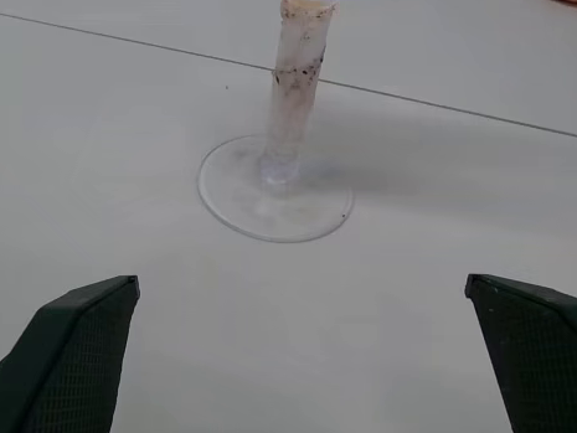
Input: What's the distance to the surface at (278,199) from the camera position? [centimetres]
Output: Its depth is about 22.6 cm.
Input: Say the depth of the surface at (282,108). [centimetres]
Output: About 18.8 cm from the camera.
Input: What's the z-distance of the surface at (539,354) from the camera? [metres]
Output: 0.081 m, roughly.
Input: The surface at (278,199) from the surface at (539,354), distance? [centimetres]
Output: Close to 15.5 cm.
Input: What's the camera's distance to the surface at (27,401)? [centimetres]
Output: Depth: 5.6 cm.
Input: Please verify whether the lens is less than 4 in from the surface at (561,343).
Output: Yes
